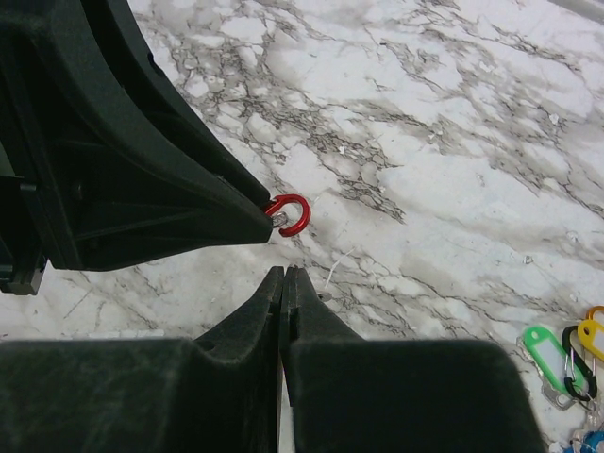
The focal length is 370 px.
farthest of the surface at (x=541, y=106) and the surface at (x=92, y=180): the surface at (x=541, y=106)
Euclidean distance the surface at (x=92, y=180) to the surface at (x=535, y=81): 41 centimeters
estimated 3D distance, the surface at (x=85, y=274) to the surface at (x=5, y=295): 7 centimeters
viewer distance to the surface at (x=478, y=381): 3 centimeters
